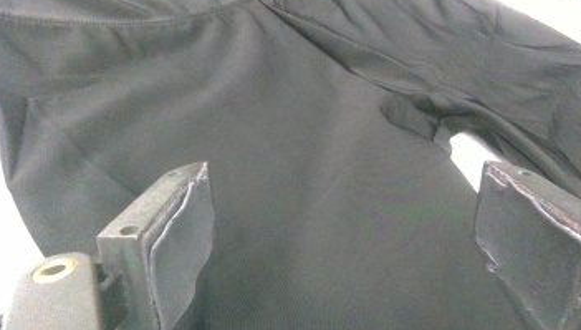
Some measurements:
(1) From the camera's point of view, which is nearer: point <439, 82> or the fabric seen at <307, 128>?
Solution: the fabric seen at <307, 128>
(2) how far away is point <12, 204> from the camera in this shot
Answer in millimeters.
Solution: 156mm
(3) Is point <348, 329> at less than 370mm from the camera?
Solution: yes
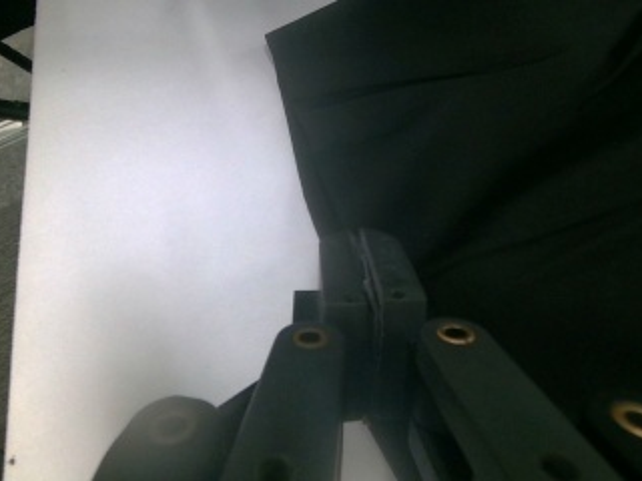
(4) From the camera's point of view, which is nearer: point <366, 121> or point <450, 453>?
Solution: point <450, 453>
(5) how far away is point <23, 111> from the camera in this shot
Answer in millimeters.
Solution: 1213mm
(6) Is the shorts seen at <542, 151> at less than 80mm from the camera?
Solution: no
